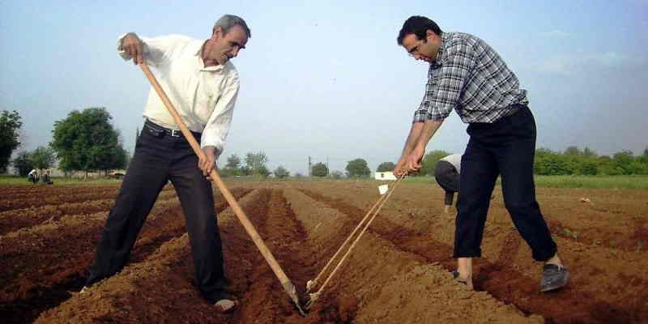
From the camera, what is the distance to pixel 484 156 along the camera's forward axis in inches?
139

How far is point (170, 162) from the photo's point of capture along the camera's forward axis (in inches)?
143

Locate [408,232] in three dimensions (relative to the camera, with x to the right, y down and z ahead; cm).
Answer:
(134, 111, 749)

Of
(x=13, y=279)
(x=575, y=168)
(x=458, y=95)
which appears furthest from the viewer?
(x=575, y=168)

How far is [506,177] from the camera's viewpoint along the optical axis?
3289 mm

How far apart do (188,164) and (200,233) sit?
1.76 ft

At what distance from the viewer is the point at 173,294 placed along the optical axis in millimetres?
3869

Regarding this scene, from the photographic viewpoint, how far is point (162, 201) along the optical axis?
1549 cm

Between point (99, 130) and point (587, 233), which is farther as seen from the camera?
point (99, 130)

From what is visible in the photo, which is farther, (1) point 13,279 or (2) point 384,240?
(2) point 384,240

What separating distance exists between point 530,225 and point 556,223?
502 cm

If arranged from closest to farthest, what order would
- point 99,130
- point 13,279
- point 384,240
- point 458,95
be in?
point 458,95, point 13,279, point 384,240, point 99,130

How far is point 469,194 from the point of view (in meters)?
3.61

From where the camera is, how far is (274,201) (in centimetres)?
1886

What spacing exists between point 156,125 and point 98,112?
6541cm

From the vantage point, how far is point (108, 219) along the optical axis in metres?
3.52

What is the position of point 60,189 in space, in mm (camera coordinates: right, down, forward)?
(-12559, 1331, 22547)

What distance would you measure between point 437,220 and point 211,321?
5083 millimetres

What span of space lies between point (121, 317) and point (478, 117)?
2.72 metres

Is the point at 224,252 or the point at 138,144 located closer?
the point at 138,144

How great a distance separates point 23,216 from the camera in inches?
375

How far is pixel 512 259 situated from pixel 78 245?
6002mm

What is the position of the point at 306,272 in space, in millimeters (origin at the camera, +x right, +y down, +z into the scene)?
(-200, 1267, 5426)
